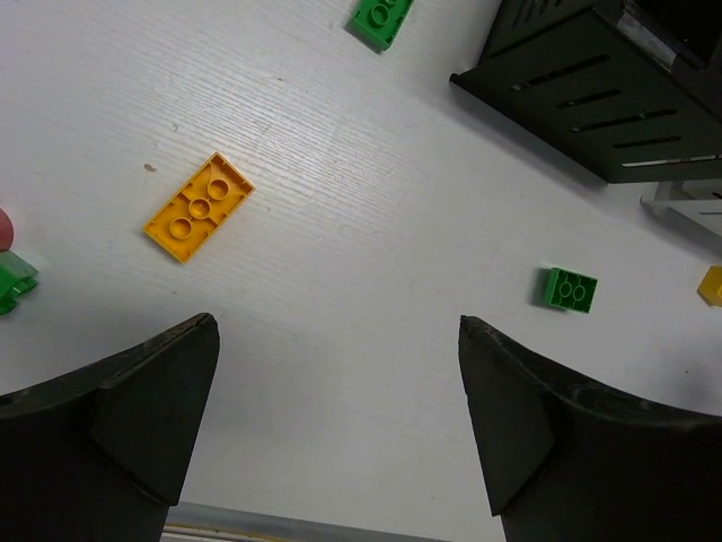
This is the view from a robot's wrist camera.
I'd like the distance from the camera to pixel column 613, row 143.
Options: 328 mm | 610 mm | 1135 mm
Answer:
328 mm
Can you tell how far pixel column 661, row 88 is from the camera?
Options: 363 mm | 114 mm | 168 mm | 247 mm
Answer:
247 mm
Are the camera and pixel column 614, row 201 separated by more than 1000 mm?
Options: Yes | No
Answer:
No
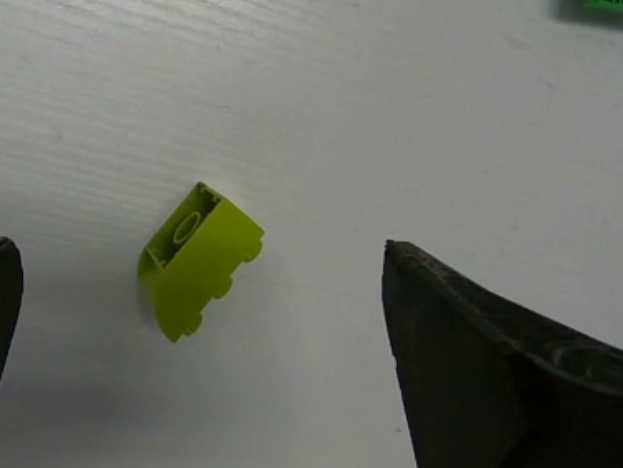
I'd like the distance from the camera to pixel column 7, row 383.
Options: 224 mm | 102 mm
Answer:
224 mm
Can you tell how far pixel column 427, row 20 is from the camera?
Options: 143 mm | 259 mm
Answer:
259 mm
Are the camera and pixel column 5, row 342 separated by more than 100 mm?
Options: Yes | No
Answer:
Yes
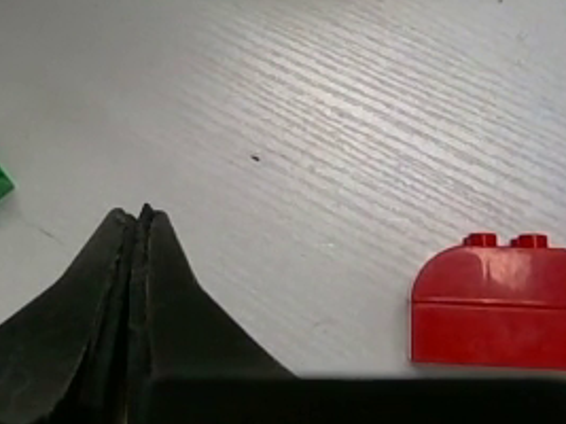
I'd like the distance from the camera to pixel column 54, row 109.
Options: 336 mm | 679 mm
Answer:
336 mm
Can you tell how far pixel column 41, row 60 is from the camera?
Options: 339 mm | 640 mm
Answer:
339 mm
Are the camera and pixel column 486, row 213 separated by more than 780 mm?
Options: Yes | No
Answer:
No
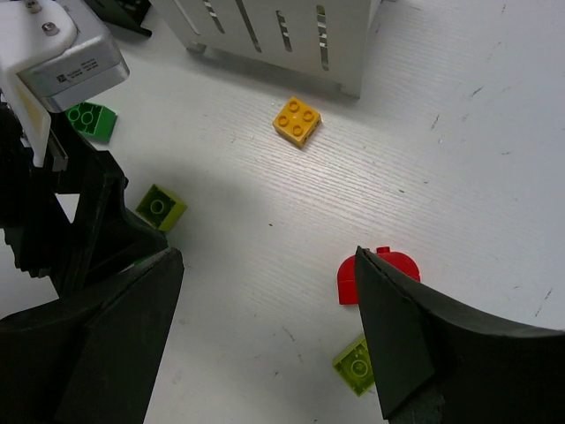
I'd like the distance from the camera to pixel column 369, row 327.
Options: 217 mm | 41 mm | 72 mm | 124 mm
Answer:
124 mm
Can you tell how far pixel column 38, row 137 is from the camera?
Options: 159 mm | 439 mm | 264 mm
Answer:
159 mm
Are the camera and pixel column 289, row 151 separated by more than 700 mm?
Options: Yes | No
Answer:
No
